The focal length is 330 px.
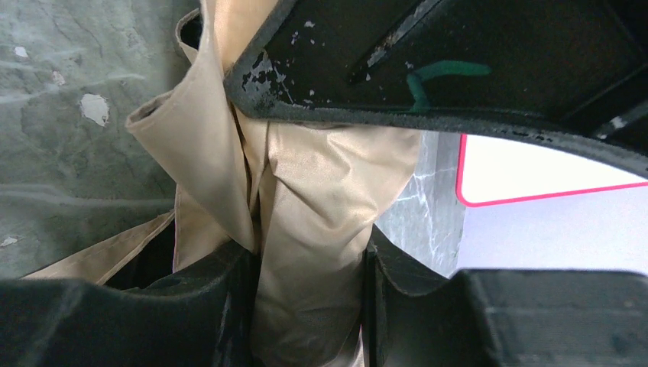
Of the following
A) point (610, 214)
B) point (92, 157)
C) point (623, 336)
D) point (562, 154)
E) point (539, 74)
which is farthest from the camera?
point (610, 214)

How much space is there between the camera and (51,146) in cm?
8.3

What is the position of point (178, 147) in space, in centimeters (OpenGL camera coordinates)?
(-3.6, 0.8, -7.9)

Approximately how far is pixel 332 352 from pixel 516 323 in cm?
9.5

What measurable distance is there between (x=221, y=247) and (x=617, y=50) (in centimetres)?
10.5

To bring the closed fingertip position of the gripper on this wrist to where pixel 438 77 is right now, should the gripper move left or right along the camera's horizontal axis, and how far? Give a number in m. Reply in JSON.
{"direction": "right", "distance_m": 0.029}

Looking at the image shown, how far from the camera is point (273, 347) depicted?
0.108 meters

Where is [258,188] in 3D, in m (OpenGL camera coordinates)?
(-0.021, -0.002, -0.095)

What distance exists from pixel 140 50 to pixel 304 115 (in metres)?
0.055

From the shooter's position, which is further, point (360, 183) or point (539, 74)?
point (360, 183)

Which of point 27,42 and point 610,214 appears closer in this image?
point 27,42

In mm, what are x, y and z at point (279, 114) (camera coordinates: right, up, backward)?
(-13, 17, -85)

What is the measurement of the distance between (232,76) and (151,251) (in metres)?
0.064

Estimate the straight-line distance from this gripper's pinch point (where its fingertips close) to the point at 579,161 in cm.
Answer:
37.4

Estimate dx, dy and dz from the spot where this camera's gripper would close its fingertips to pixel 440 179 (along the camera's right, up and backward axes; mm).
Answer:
(146, 22, -271)

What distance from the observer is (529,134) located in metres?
0.063

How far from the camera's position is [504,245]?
0.614 meters

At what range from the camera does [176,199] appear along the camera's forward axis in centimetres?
11.0

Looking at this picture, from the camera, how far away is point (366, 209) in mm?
98

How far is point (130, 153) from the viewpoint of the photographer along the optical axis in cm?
9.9

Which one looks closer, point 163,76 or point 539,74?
point 539,74

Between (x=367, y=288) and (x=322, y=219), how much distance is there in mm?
24

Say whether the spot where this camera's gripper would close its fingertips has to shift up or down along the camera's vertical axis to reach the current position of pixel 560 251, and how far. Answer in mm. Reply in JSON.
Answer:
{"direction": "down", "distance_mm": 99}

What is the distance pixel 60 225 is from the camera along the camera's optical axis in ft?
0.287

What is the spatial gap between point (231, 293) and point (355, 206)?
41 millimetres

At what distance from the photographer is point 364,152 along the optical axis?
0.094 m

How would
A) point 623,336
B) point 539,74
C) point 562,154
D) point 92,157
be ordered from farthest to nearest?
1. point 562,154
2. point 92,157
3. point 539,74
4. point 623,336
